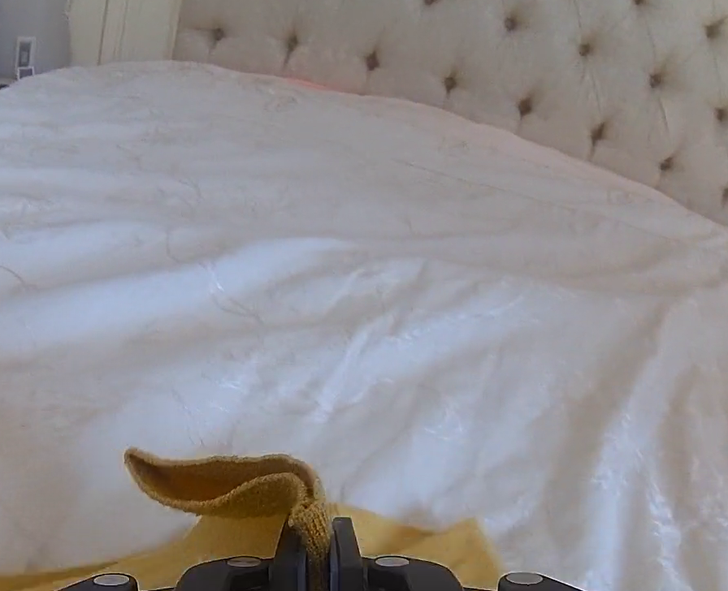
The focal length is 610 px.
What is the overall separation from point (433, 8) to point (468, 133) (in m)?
0.345

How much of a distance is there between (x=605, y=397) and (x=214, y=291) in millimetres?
314

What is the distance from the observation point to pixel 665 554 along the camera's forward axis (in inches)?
13.22

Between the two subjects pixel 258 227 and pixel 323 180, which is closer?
pixel 258 227

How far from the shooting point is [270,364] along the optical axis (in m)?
0.377

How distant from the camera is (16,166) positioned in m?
0.541

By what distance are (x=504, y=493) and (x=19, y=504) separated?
274mm

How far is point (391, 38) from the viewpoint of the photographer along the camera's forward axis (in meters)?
1.112

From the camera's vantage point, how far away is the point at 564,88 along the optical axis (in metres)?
1.106

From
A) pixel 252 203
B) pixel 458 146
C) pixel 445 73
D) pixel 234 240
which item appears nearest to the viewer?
pixel 234 240

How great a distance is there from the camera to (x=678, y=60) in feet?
3.409

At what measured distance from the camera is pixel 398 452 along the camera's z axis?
351 mm

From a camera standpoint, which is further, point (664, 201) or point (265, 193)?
point (664, 201)

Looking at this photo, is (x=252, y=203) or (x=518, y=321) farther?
(x=252, y=203)

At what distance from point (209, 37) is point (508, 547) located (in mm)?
1151

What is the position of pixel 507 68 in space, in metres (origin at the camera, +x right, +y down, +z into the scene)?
(0.281, -0.450, 1.107)

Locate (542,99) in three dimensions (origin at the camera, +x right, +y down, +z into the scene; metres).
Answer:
(0.352, -0.395, 1.123)

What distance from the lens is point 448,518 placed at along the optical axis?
1.053 ft

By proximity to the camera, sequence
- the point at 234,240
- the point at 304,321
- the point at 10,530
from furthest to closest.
the point at 234,240, the point at 304,321, the point at 10,530

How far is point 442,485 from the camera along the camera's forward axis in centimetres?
34.2

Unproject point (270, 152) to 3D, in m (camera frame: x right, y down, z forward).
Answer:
(-0.112, -0.179, 0.730)

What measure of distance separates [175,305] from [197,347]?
0.150ft

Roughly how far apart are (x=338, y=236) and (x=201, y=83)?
47.3cm
